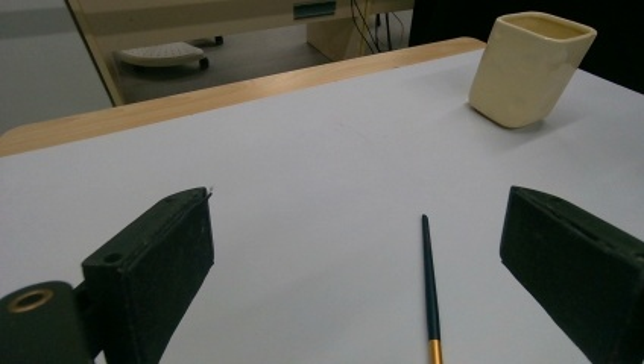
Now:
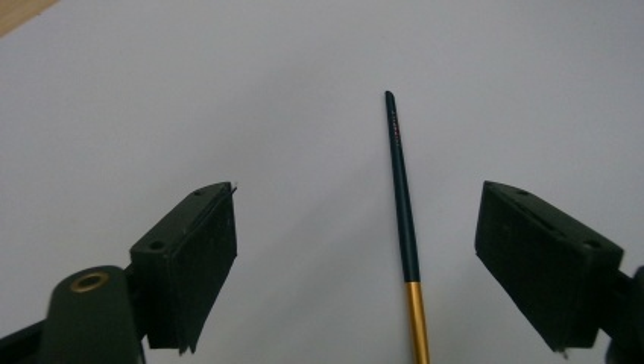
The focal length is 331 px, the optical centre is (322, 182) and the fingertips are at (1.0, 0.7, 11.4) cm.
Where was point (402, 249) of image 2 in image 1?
[428, 314]
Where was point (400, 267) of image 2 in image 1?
[425, 330]
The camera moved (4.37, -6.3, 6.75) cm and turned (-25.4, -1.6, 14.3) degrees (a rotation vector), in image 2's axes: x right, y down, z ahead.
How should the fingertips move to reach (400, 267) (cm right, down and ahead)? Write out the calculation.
Match in image 1: (425, 330)
Lens distortion: small
With the camera's turn undone = (425, 330) rotated by (25.4, 1.6, -14.3) degrees = (441, 148)
Shift in y = 148 - 267 = -119 px
Pixels from centre = 148 - 182 = -34 px
Depth = (focal length * move down - pixels from centre * move ahead) / shift = (331 * (-6.3) - (-34) * 6.75) / (-119) = (-2085.3 - (-229.5)) / (-119) = -1855.8 / (-119) = 15.6 cm
Right of the camera = (x - centre x) * depth / focal length = (400 - 322) * 15.6 / 331 = 3.7 cm
Down from the camera = (y - centre y) * depth / focal length = (267 - 182) * 15.6 / 331 = 4.0 cm
Offset = (right, down, depth) - fingertips = (3.7, 4.0, 15.6) - (1.0, 0.7, 11.4) = (2.7, 3.3, 4.2) cm
Between the fingers? no
